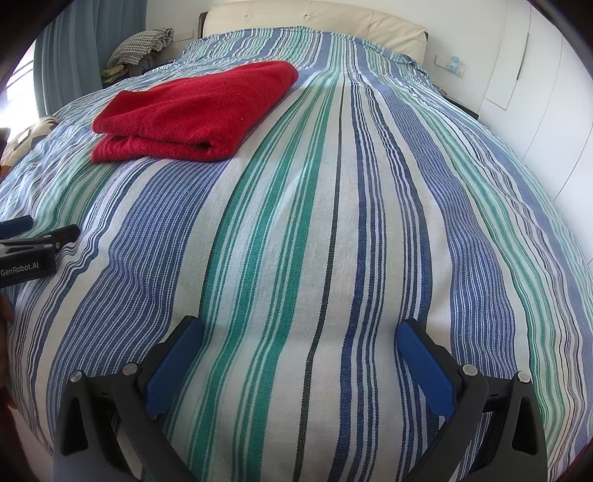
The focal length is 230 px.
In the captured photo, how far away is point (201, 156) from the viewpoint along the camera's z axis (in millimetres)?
143

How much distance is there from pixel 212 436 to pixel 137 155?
20.7 cm

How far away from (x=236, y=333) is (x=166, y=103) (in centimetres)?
20.2

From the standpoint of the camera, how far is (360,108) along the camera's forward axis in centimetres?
24.7

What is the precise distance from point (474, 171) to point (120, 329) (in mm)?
335

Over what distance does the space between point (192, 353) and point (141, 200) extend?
9.8 cm

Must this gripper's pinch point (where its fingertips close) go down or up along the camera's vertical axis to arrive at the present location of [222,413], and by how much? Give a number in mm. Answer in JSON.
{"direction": "down", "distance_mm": 26}

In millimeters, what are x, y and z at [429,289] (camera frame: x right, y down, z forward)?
(69, 19, 107)

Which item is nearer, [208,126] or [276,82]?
[208,126]

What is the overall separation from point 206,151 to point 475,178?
0.262m

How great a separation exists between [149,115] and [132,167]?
2.07 inches

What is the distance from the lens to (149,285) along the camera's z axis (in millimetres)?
94

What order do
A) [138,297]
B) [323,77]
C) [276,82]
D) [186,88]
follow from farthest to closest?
1. [323,77]
2. [276,82]
3. [186,88]
4. [138,297]

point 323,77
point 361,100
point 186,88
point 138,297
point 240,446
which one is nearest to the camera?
point 240,446

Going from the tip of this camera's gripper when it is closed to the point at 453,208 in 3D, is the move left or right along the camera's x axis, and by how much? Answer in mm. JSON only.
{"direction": "right", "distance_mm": 114}

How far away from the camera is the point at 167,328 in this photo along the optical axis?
9.0 centimetres

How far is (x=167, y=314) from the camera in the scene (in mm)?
93

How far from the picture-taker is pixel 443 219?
0.132 m

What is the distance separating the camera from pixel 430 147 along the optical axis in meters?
0.205

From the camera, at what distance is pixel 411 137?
0.212 metres

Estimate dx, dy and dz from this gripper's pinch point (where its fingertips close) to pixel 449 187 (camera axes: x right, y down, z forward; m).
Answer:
(0.125, -0.093, 0.027)

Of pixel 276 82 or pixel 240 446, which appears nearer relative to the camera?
pixel 240 446

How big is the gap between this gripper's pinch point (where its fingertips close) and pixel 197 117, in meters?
0.170

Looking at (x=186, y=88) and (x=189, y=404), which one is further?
(x=186, y=88)

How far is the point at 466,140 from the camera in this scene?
10.04 inches

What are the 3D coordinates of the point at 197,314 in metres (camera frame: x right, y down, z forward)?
(-0.047, 0.028, 0.096)

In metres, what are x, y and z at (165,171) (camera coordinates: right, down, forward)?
(-0.094, -0.058, 0.133)
